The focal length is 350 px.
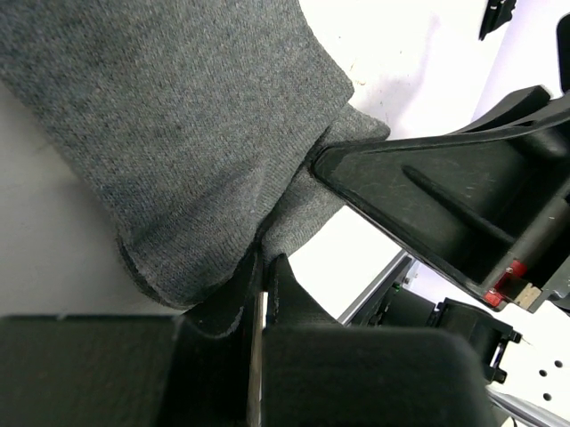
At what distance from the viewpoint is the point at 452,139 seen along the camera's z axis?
13.2 centimetres

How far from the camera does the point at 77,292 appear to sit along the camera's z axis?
9.1 centimetres

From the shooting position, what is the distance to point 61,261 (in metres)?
0.085

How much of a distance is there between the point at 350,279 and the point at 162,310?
0.224m

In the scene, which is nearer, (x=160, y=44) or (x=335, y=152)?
(x=160, y=44)

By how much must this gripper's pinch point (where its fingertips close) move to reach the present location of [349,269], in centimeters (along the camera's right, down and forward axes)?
(6.3, 2.9, 15.4)

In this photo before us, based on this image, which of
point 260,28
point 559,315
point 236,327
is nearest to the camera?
point 236,327

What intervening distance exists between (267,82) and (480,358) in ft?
1.305

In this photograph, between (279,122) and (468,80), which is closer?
(279,122)

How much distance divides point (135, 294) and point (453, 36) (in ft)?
1.043

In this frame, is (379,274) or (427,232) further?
(379,274)

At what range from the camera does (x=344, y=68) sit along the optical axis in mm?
162

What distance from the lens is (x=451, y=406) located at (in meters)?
0.029

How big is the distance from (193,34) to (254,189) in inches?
2.03

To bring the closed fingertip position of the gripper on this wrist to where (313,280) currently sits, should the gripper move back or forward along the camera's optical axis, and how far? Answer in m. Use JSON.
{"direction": "forward", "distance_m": 0.091}

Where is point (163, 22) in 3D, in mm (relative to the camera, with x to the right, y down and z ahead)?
(-27, -43, 76)

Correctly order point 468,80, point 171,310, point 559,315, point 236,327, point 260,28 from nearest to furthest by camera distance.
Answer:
point 236,327, point 260,28, point 171,310, point 559,315, point 468,80

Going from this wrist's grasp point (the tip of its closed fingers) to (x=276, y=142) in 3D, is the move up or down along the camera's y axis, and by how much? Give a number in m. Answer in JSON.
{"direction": "up", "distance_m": 0.043}

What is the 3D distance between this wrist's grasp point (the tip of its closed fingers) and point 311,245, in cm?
6.6

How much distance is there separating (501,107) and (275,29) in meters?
0.128

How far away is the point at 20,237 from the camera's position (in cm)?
7.5

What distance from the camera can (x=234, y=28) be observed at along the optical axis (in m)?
0.094

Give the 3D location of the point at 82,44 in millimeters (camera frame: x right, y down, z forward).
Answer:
(-38, -32, 65)

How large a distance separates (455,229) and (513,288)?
1.16 inches

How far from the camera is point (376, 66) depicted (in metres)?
0.191

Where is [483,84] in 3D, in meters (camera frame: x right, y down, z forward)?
(0.305, -0.200, 0.527)

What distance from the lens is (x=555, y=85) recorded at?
52.5 centimetres
